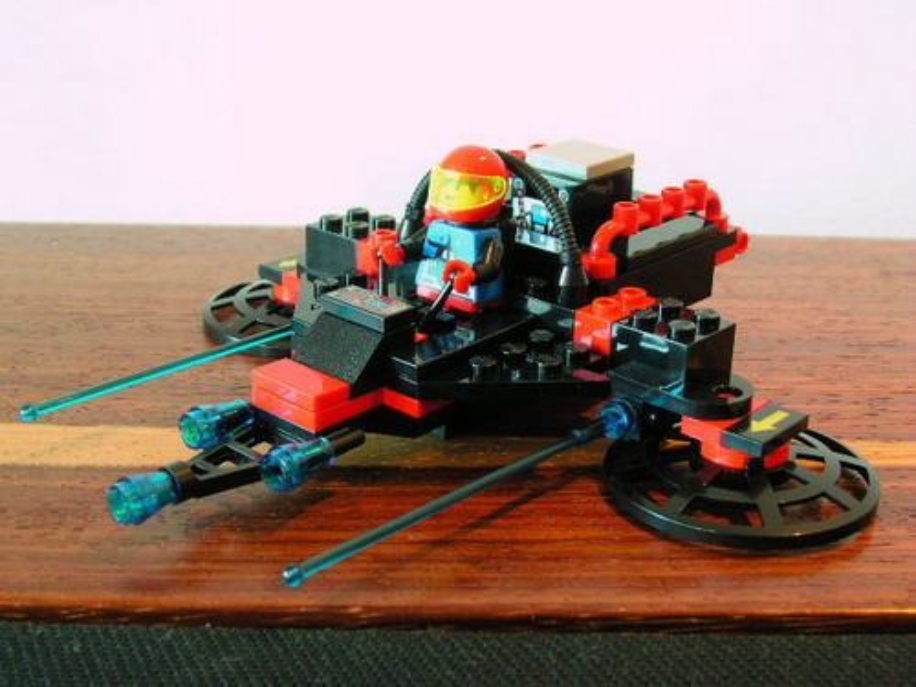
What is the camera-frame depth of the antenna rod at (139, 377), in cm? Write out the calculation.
Edge pixels: (20, 416), (291, 328)
Actual span parallel to the image plane ≈ 5.4 cm
Apparent span = sqrt((291 - 20)^2 + (416 - 328)^2) = 285 px
Focal length ≈ 1290 px
Depth = focal length * actual span / apparent span = 1290 * 5.4 / 285 = 24.4 cm
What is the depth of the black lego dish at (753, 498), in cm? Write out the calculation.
Edge pixels: (611, 502), (880, 483)
Actual span parallel to the image plane ≈ 4.7 cm
Apparent span = sqrt((880 - 611)^2 + (502 - 483)^2) = 270 px
Depth = focal length * actual span / apparent span = 1290 * 4.7 / 270 = 22.5 cm
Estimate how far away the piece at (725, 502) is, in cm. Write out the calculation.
Edge pixels: (611, 502), (880, 483)
Actual span parallel to the image plane ≈ 4.7 cm
Apparent span = sqrt((880 - 611)^2 + (502 - 483)^2) = 270 px
Depth = focal length * actual span / apparent span = 1290 * 4.7 / 270 = 22.5 cm
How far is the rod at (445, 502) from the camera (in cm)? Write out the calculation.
Edge pixels: (283, 582), (605, 424)
Actual span parallel to the image plane ≈ 5.6 cm
Apparent span = sqrt((605 - 283)^2 + (582 - 424)^2) = 359 px
Depth = focal length * actual span / apparent span = 1290 * 5.6 / 359 = 20.1 cm
